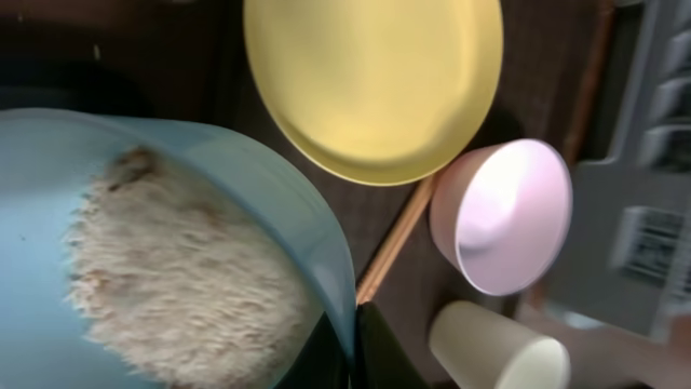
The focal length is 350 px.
How far from the camera would you say the spot at (212, 330) is in centimetres? 11.9 centimetres.
Is it the spot at (439, 34) or the spot at (119, 361) that's farther from the camera? The spot at (439, 34).
Am I right that the spot at (436, 149) is closer to the camera than the spot at (314, 45), or not? (yes/no) No.
Measure the straight-line distance from the spot at (436, 149) to the spot at (536, 292). Use centimetres. 21.5 centimetres.
How far off is the spot at (536, 292) from whoever took this picture in centimetres? 36.6 centimetres.
What depth does the camera see the spot at (450, 339) at in centimetres? 27.9 centimetres.
